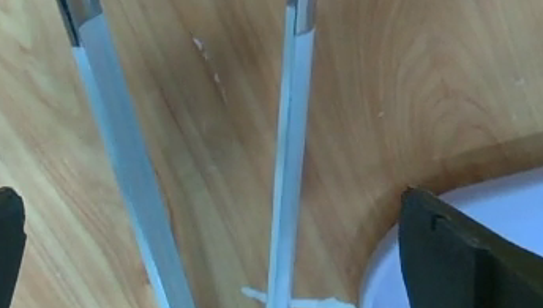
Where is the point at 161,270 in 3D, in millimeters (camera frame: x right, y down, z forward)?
(-30, 31, 182)

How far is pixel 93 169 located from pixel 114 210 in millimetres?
13

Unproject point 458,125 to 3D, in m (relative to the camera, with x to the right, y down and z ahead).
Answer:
(0.048, -0.008, 0.178)

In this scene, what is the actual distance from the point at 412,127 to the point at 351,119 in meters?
0.016

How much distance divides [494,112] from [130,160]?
0.310 feet

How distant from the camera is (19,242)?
14.5 centimetres

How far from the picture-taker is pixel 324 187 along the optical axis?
7.27 inches

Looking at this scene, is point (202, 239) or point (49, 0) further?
point (202, 239)

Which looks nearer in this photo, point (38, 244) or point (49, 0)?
point (49, 0)

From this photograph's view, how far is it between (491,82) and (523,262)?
81 mm

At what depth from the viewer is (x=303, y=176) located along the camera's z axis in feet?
0.599

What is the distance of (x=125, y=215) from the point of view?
0.185 m

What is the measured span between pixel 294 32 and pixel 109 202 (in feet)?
0.222

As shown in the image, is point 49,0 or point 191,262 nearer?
point 49,0

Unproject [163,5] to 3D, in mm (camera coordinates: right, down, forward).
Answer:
(-26, -35, 159)

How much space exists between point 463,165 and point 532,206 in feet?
0.067

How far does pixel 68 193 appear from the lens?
181 millimetres

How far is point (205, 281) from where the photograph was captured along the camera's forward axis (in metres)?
0.196

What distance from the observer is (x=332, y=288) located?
0.655ft

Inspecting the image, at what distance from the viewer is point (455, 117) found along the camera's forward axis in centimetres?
17.7

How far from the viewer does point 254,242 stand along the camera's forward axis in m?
0.191
